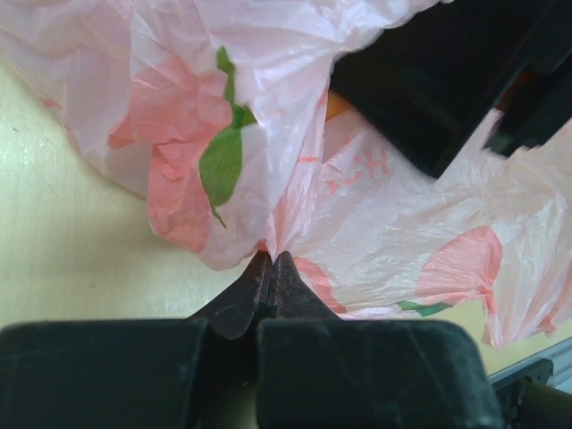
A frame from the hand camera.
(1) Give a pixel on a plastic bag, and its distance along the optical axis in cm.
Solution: (374,224), 20.6 cm
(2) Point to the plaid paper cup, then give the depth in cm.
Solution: No plaid paper cup in view, so I can't say.
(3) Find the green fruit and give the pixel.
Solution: I'd need a view that shows the green fruit, and this one doesn't.
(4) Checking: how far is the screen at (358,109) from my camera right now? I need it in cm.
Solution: This image doesn't seem to have a screen in it.
